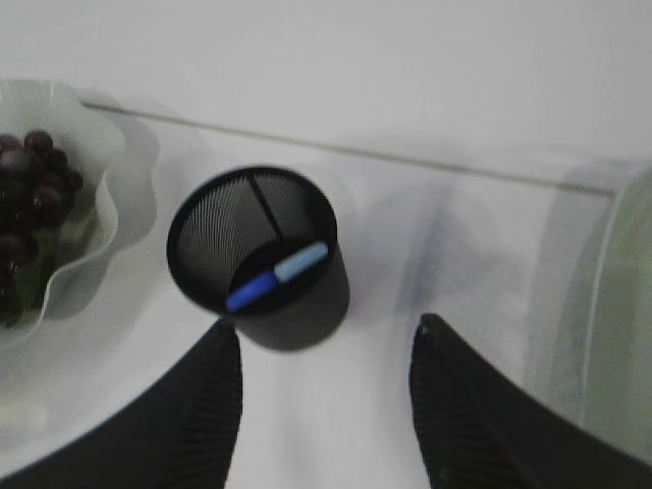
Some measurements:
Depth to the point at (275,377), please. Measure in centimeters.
About 31.0 cm.
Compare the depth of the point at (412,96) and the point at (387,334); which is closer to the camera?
The point at (387,334).
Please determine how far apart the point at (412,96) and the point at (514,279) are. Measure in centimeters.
About 16.0 cm.
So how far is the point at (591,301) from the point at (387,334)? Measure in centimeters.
About 12.3 cm.
